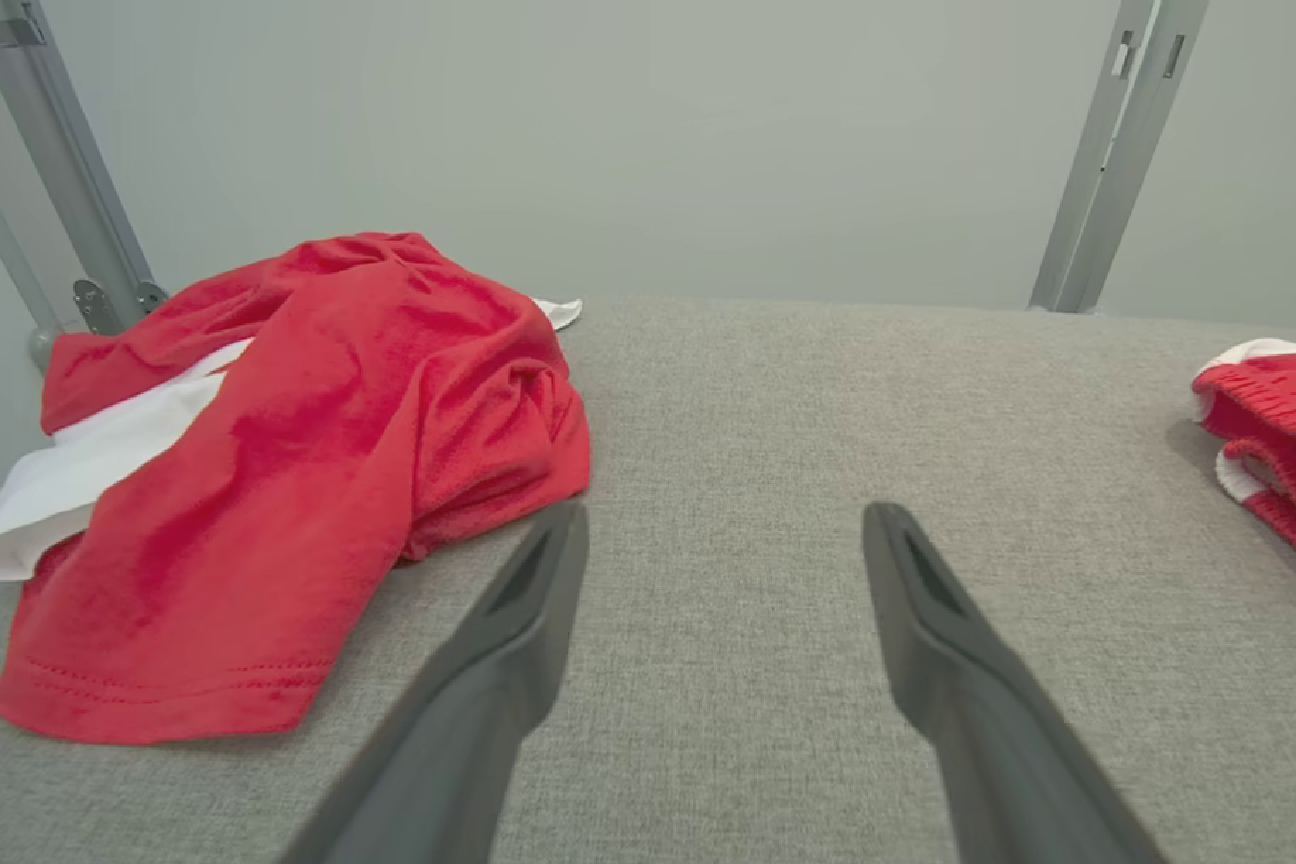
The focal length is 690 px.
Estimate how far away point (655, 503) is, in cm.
25.9
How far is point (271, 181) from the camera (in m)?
0.690
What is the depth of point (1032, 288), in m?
0.743
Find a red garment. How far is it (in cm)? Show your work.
Position in the image: (386, 435)
Endpoints: (23, 593), (568, 377)
Size in pixels = sqrt((568 - 23)^2 + (593 - 377)^2) = 586 px
Real size: about 20.1 cm
Depth = focal length * real size / size in pixels = 690 * 20.1 / 586 = 23.7 cm
